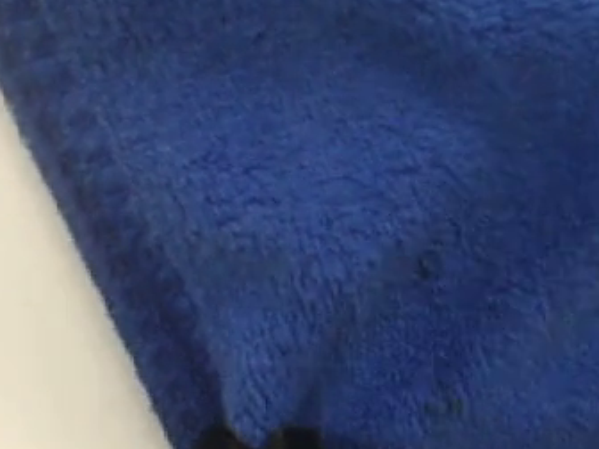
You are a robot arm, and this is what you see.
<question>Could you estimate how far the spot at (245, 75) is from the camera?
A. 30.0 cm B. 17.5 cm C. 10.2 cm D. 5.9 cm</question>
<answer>C</answer>
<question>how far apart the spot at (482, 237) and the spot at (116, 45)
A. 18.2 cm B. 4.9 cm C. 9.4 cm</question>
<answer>B</answer>
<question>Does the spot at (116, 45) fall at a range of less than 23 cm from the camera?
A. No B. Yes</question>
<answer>B</answer>
